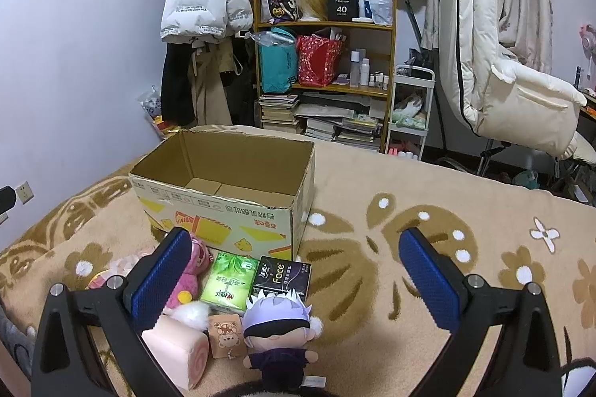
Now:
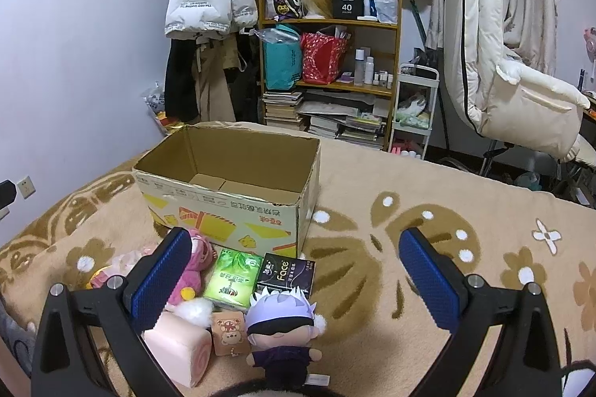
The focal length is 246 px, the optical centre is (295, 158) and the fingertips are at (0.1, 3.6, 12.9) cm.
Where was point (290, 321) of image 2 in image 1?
[286, 323]
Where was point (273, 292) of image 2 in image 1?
[269, 295]
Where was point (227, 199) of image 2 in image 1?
[222, 203]
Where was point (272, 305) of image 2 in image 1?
[268, 307]
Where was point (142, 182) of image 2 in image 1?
[138, 186]
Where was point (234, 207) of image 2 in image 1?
[229, 211]
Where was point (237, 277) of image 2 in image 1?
[234, 280]
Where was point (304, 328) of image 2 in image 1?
[300, 330]
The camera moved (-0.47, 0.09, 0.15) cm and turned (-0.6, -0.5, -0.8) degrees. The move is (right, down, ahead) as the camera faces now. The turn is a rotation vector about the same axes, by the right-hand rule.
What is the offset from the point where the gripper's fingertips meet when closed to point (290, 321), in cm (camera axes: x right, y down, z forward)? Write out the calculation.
Same point in image 1: (286, 323)
Lens distortion: too large to triangulate
Estimated depth ~ 19.4 cm
Right of the camera ~ -0.5 cm
Down from the camera ~ 15.3 cm
Offset = (right, down, depth) - fingertips = (-0.5, 15.3, 19.4) - (0.1, 3.6, 12.9) = (-0.6, 11.7, 6.5) cm
Between the fingers? no
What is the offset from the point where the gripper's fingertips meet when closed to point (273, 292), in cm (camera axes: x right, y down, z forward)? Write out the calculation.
Same point in image 1: (269, 295)
Lens distortion: too large to triangulate
Estimated depth ~ 24.7 cm
Right of the camera ~ -2.5 cm
Down from the camera ~ 15.2 cm
Offset = (right, down, depth) - fingertips = (-2.5, 15.2, 24.7) - (0.1, 3.6, 12.9) = (-2.6, 11.6, 11.8) cm
Between the fingers? no
